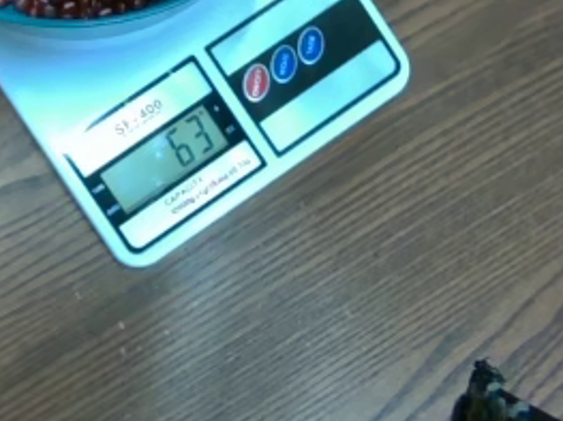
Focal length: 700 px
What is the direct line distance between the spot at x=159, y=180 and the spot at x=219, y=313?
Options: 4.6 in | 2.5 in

2.5 in

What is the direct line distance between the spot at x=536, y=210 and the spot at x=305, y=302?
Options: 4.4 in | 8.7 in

4.4 in

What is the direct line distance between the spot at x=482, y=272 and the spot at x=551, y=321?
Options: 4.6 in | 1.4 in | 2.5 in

1.4 in

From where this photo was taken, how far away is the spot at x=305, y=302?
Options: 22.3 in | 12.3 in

12.3 in

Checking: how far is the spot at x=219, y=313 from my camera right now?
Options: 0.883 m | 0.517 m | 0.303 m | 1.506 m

0.303 m

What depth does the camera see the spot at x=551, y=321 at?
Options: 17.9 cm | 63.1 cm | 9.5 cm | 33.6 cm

33.6 cm

